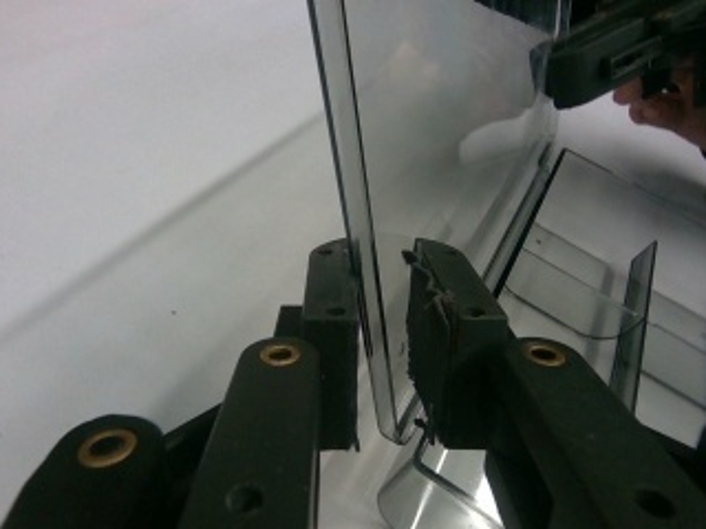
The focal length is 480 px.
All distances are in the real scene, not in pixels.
1. Checking: how far is pixel 153,278 from pixel 682,73? Tell me briefly.
Roughly 28 centimetres in a straight line.
2. I'm trying to tell which is farther from the camera, pixel 146,177 or pixel 579,258. Tell me briefly.
Pixel 579,258.
3. How far away does pixel 312,214 sit from the point where this was shot? Tell me briefly.
Roughly 22 centimetres from the viewpoint.
4. Pixel 153,278 — depth? Tell me briefly.
That's 18 centimetres.
5. I'd like to know which is nearer the camera: pixel 610,38 or pixel 682,73. Tell me briefly.
Going with pixel 610,38.
6. Estimate, in the real 3D scene, the distance from pixel 312,214 to pixel 610,38. Tell me briefly.
About 14 centimetres apart.
7. the depth at pixel 345,384? Tell me briefly.
Estimated at 8 centimetres.
